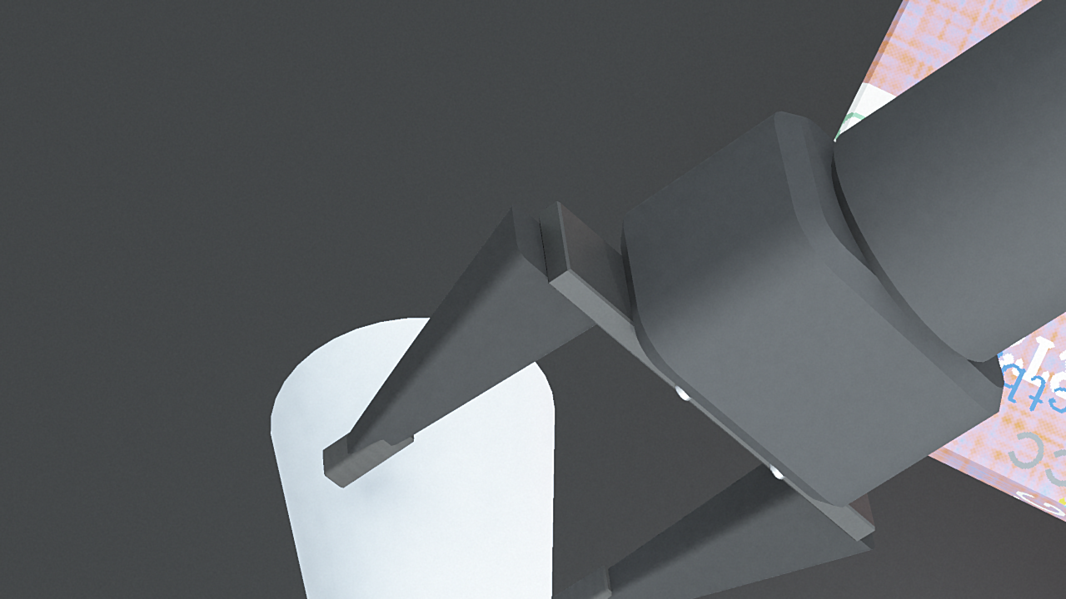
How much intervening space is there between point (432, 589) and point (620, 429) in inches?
51.17

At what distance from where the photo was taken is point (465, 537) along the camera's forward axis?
0.763 m

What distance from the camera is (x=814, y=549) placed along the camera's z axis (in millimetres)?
792

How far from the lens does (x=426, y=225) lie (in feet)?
6.812

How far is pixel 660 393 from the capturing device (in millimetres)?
2054

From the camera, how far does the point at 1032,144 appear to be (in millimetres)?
699

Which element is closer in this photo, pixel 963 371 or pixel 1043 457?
pixel 963 371

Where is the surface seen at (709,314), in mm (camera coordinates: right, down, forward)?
(37, 3, 718)

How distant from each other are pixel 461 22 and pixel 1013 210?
1413mm

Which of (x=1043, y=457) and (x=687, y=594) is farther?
(x=1043, y=457)

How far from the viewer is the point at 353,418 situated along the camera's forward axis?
2.585 feet

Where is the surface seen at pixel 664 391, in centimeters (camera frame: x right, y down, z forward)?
(7.8, 5.5, 205.4)

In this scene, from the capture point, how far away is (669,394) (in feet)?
6.737

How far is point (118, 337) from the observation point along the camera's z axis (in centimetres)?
206.6

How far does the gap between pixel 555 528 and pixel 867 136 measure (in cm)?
132.6

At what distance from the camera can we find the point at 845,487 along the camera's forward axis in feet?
2.475

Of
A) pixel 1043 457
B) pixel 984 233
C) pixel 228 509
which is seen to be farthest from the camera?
pixel 228 509

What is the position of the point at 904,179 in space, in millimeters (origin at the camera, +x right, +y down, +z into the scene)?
(77, -25, 712)

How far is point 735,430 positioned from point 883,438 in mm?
32

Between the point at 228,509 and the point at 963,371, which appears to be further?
the point at 228,509

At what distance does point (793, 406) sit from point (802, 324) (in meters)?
0.024

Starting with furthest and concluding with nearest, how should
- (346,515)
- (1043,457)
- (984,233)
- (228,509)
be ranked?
(228,509), (1043,457), (346,515), (984,233)
